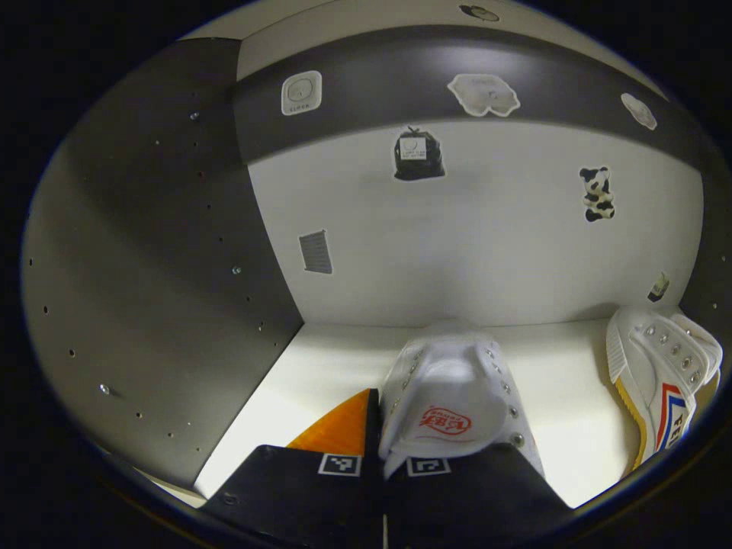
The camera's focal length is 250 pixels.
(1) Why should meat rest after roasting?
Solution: Resting lets the juices settle back through the meat so it stays moist when cut.
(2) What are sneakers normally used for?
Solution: Wearing on the feet
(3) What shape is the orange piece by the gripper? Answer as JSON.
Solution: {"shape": "triangle"}
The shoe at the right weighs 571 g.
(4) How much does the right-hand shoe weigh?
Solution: The right-hand shoe weighs 571 g.
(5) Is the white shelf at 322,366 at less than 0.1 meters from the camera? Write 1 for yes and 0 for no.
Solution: 0
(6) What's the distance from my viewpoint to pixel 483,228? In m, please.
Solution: 0.16 meters
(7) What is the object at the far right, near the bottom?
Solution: It is a white sneaker with red and blue markings on its side.
